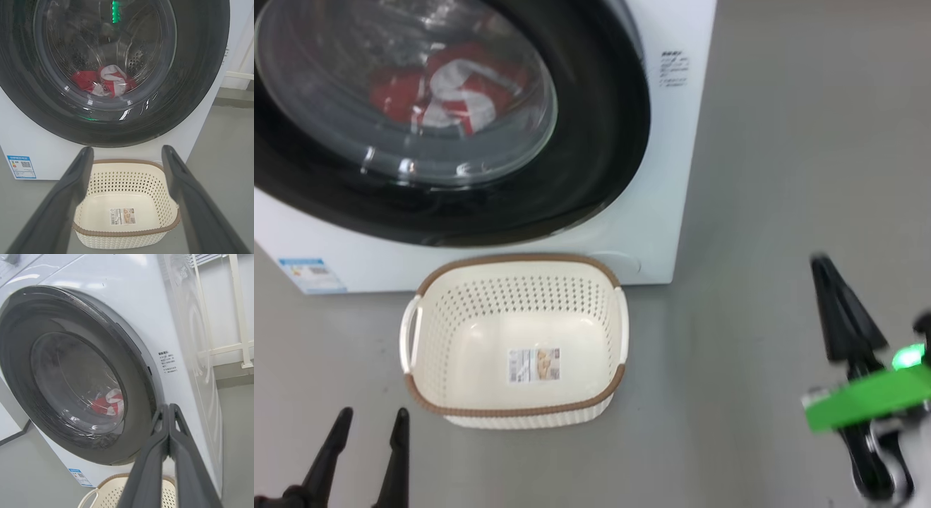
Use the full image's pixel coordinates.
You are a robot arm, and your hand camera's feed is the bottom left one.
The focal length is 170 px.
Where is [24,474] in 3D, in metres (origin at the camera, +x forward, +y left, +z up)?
(1.123, 0.617, -0.568)

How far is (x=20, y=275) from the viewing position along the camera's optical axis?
16.54 inches

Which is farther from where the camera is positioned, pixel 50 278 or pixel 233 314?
pixel 233 314

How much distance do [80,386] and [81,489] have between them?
497 millimetres

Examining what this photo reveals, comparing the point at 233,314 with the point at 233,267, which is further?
the point at 233,314

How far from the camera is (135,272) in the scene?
305 mm

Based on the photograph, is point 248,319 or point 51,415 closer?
point 51,415

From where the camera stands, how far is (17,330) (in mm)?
446

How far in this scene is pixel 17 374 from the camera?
548mm

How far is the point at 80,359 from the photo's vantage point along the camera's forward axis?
21.84 inches

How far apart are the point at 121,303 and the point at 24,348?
0.295 m

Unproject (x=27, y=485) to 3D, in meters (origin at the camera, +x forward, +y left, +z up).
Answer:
(1.004, 0.542, -0.571)

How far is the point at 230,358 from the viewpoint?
46.75 inches

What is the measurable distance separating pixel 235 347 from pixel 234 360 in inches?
5.66

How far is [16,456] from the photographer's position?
4.693 feet

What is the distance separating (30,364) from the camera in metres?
0.533

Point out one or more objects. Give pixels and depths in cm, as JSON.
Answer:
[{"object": "white railing", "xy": [244, 324], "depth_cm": 99.5}]

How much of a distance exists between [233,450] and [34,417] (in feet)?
2.384
